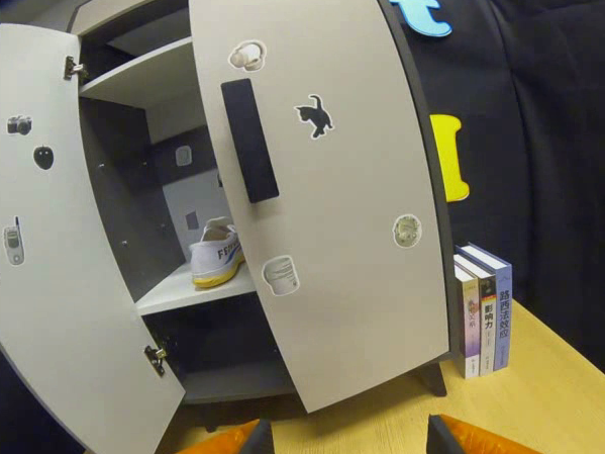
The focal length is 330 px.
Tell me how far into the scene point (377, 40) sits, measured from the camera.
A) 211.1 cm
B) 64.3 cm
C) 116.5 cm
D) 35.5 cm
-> D
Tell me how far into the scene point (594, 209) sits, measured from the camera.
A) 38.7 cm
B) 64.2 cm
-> B
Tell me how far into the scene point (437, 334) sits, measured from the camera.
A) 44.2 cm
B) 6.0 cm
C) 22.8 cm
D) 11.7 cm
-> A
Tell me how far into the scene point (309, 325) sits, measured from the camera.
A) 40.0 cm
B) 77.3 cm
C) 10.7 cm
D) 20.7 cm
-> A
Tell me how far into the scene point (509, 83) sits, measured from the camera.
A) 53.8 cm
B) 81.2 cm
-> B
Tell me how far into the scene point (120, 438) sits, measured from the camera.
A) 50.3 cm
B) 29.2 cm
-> B
